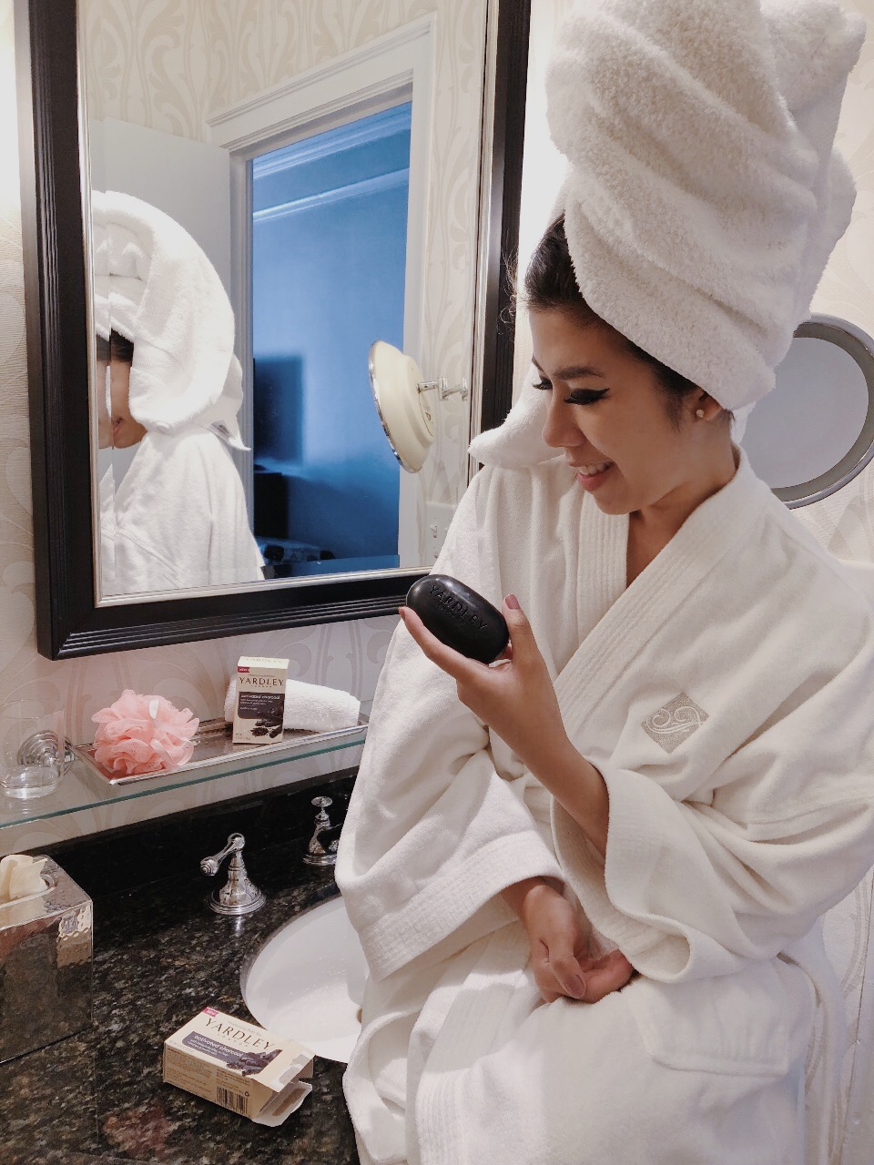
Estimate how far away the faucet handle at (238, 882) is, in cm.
124.5
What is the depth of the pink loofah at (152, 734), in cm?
112.4
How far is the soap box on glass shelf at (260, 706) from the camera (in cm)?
123.3
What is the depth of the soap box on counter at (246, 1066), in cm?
90.8
